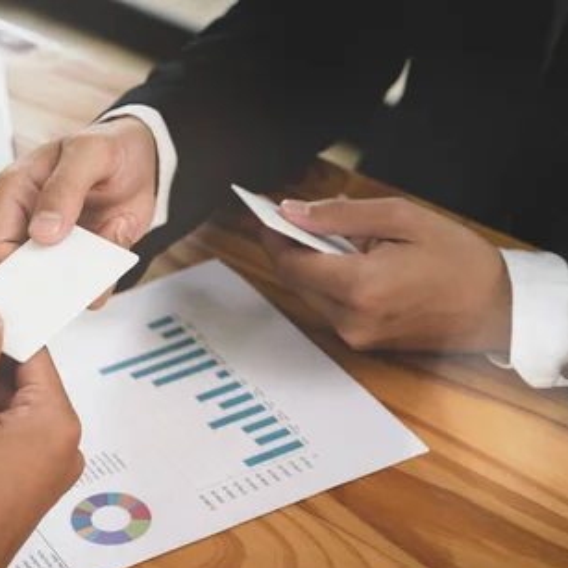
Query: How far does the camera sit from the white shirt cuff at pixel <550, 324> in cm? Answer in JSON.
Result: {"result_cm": 95.1}
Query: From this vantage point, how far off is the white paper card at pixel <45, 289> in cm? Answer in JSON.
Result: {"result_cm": 82.3}
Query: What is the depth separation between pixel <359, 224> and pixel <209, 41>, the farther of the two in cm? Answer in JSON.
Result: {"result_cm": 14.3}
